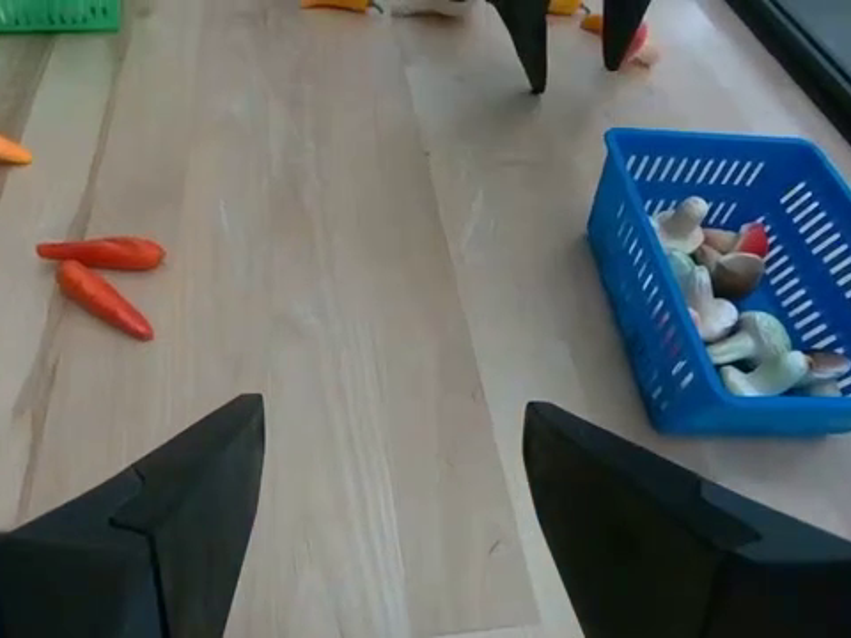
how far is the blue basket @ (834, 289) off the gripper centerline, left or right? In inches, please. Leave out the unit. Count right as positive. +8.6
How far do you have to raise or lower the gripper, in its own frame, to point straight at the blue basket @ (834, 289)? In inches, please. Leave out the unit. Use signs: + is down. +1.0
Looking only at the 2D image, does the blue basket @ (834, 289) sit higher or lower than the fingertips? higher
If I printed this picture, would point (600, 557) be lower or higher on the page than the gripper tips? lower
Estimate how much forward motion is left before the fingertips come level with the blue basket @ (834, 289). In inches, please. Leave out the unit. 6.4
